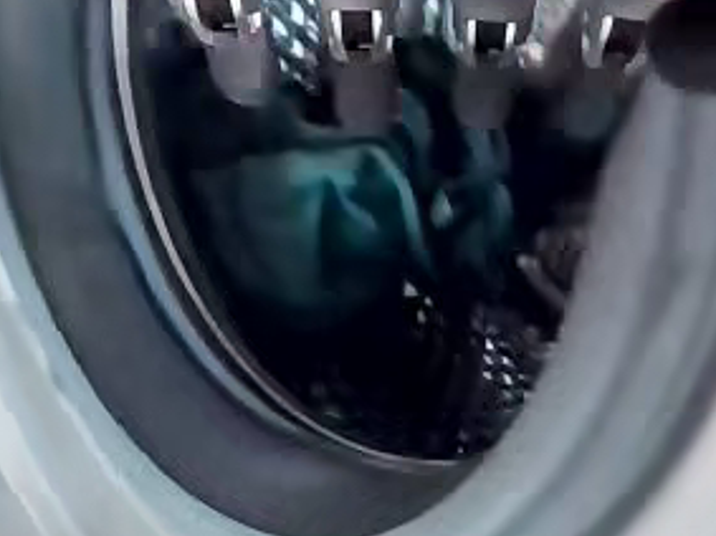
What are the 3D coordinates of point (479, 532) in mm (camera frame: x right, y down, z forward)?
(29, 62, 181)

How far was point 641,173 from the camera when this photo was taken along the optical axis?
0.131m

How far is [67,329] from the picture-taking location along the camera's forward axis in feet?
1.145

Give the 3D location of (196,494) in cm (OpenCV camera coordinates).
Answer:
(-5.5, 7.9, 28.9)

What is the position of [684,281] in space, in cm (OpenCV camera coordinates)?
(5.7, 0.3, 12.8)

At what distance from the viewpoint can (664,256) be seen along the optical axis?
0.429 feet

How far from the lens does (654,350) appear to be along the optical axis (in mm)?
137

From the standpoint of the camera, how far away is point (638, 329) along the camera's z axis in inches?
5.46

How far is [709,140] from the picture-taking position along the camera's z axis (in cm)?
11.6

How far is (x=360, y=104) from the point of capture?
17.0 centimetres

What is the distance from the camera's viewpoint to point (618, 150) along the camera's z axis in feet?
0.438

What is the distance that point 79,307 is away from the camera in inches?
13.89
